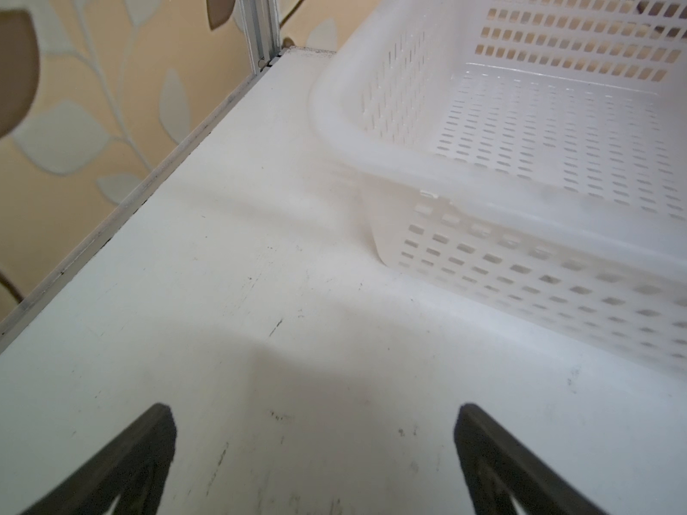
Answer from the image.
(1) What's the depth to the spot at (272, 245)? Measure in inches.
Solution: Its depth is about 7.8 in.
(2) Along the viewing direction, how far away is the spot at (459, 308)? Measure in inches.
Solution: I'd say 7.0 in.
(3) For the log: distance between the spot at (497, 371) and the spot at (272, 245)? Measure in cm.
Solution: The distance is about 15.1 cm.
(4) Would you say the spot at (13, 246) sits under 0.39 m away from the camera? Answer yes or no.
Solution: yes
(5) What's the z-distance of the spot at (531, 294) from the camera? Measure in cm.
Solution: 13.8 cm, roughly.
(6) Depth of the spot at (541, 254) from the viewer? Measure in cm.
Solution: Around 10.6 cm.
